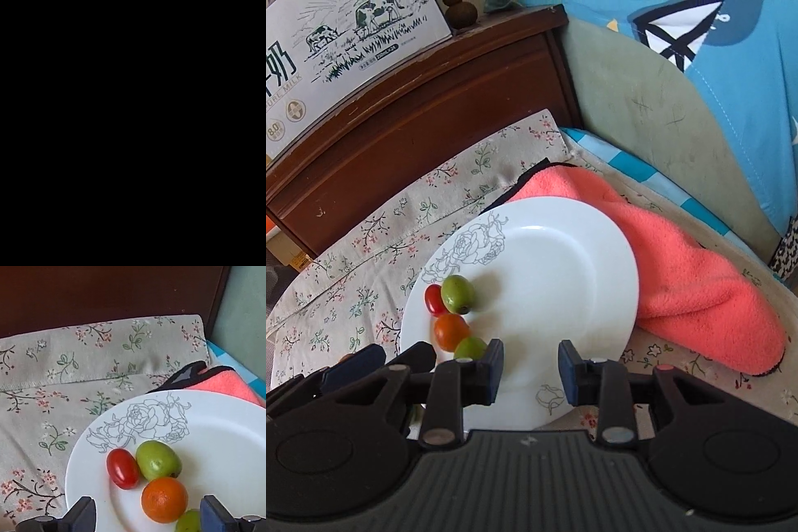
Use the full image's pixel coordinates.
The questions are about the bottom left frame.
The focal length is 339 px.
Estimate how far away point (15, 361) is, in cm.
30.5
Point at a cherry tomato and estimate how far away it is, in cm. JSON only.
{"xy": [122, 469], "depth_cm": 22.9}
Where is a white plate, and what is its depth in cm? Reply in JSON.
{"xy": [262, 445], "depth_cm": 27.9}
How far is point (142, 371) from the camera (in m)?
0.382
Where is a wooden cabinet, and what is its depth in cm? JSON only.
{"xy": [41, 282], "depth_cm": 30.9}
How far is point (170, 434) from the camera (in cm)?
28.2
